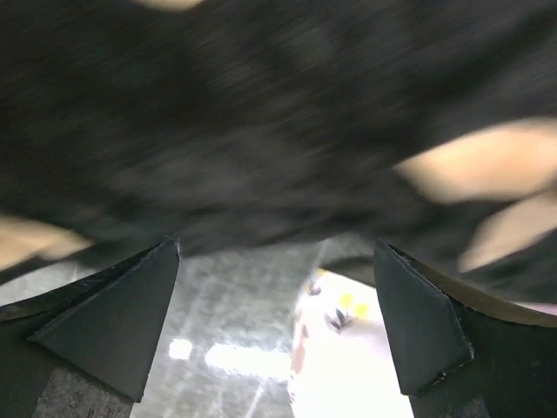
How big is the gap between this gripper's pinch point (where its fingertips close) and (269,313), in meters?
0.23

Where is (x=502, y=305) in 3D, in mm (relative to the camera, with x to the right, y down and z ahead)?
(51, 23, 80)

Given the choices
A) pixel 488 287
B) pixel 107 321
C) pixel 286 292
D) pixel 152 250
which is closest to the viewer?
pixel 107 321

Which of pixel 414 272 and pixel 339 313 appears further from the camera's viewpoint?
pixel 339 313

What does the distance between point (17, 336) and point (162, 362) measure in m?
0.37

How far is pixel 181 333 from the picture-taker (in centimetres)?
38.5

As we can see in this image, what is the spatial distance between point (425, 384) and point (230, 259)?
30.8 cm

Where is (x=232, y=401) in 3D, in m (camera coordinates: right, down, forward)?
(-0.055, 0.203, 0.356)

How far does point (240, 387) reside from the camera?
356mm

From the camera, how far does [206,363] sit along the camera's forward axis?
0.37 metres

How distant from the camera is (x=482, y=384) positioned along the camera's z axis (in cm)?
6.6

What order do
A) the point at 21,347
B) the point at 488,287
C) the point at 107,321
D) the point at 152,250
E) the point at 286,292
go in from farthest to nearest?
the point at 286,292, the point at 488,287, the point at 152,250, the point at 107,321, the point at 21,347

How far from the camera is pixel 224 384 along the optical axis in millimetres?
361

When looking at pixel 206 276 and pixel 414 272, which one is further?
pixel 206 276

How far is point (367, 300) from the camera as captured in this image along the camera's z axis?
0.908 ft

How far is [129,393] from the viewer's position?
105 millimetres

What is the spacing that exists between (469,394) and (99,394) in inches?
3.54

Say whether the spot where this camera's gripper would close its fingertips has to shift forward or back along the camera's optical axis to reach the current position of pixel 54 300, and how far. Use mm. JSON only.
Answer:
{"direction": "back", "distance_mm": 66}

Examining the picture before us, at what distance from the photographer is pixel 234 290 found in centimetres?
37.6

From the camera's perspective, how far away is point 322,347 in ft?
0.90

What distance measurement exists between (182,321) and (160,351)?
1.71 inches

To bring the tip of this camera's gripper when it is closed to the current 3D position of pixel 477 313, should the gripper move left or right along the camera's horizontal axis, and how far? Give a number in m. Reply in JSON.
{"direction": "right", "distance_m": 0.047}

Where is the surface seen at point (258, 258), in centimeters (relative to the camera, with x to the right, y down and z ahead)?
(-3.0, 5.6, 37.5)

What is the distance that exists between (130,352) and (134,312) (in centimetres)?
1.2

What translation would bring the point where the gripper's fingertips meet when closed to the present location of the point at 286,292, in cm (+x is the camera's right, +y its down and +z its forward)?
(0.7, 7.1, 21.0)

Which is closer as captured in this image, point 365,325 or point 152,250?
point 152,250

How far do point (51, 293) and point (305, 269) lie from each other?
285 mm
